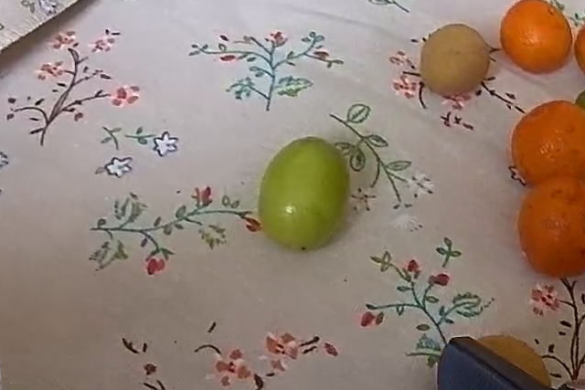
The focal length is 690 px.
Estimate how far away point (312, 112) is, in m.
0.250
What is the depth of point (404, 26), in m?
0.279
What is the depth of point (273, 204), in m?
0.206
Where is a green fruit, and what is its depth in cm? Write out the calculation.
Location: (303, 183)
Edges: (293, 248), (314, 137)
Span in pixels = √((314 − 293)² + (248 − 137)²) = 113 px
Real span ≈ 3.5 cm
Depth = focal length × real span ÷ span in pixels = 690 × 3.5 ÷ 113 = 21.4 cm
